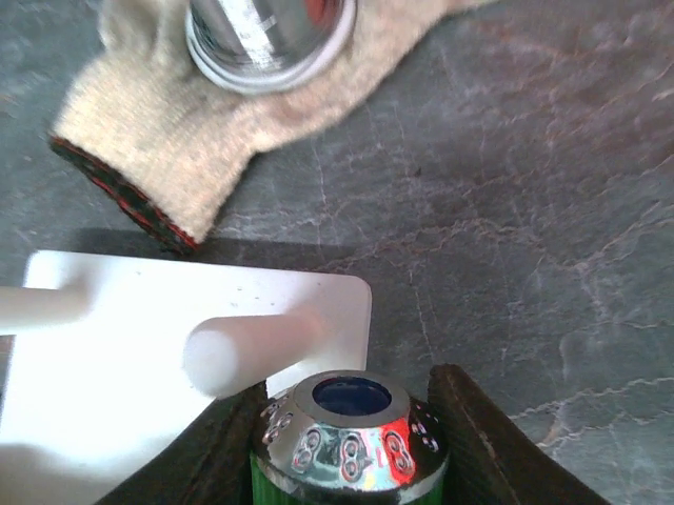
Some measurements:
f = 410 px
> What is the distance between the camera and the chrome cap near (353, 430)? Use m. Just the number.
0.069
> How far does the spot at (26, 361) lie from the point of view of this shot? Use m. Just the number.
0.136
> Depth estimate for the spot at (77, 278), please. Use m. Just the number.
0.136
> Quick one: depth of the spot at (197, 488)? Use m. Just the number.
0.052
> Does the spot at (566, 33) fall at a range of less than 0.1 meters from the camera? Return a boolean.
False
